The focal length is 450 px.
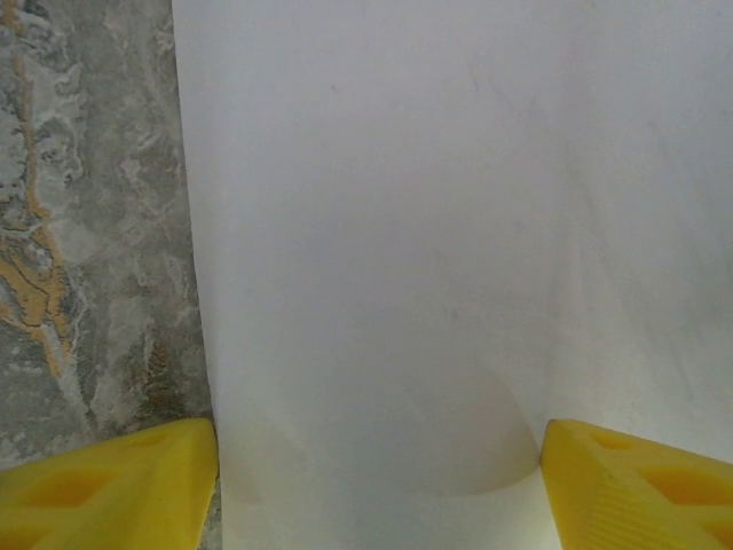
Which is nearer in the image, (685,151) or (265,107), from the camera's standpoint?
(265,107)

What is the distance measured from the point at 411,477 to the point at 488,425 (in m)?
0.02

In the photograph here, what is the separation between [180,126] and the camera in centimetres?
8.9

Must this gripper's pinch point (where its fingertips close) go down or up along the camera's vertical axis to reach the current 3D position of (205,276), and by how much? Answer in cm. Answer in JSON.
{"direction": "up", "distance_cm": 3.5}

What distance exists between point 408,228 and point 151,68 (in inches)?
2.40

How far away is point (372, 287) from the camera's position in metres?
0.10

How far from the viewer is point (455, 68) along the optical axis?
102mm

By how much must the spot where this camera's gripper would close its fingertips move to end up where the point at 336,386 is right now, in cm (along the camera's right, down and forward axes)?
(-0.9, -1.0, 0.7)

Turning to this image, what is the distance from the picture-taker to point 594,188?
4.47 inches

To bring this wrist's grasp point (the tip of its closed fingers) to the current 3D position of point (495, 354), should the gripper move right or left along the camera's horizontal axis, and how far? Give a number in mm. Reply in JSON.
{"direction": "right", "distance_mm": 29}

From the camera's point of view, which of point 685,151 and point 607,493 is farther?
point 685,151

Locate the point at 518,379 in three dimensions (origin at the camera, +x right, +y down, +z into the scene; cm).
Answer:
(3.6, 2.6, 11.2)

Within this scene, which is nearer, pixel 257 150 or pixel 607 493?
pixel 607 493

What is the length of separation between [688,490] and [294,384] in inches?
2.87

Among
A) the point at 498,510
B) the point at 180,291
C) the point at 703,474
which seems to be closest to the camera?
the point at 703,474

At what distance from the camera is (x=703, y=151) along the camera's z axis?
0.398 ft

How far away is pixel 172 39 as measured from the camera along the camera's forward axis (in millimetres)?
87

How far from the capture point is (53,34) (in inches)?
3.24

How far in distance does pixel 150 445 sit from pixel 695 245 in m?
0.14

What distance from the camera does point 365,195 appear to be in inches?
3.90

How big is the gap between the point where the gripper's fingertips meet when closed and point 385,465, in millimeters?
15

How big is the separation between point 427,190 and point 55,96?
0.08 meters

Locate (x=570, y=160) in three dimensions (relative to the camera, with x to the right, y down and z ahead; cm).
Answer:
(4.9, -2.9, 11.1)

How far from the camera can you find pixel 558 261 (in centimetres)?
11.2

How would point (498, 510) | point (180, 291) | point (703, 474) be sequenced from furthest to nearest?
1. point (498, 510)
2. point (180, 291)
3. point (703, 474)

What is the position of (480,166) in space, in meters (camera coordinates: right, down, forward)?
(0.025, -0.026, 0.105)

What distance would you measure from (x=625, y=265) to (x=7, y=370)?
141 millimetres
